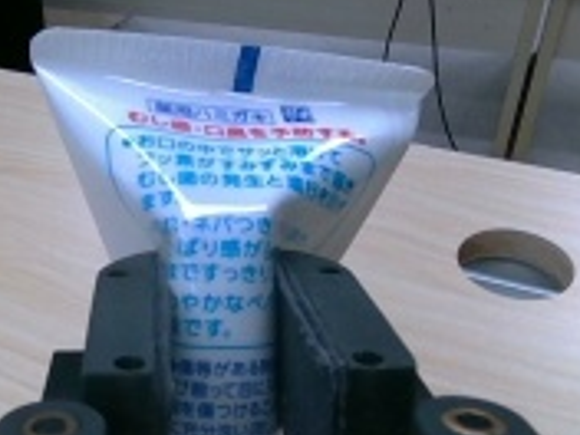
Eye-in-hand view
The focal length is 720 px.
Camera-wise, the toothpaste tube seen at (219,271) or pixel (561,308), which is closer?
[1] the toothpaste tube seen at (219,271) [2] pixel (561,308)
1
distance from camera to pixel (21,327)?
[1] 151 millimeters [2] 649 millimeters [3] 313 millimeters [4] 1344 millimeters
3
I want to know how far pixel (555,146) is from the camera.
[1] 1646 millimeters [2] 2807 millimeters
1
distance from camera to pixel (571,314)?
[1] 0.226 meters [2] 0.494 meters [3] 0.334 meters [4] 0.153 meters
3
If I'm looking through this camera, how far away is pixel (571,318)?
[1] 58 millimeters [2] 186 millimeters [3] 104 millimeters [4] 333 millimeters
4
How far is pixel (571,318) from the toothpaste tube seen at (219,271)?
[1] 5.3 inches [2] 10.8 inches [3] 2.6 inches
2
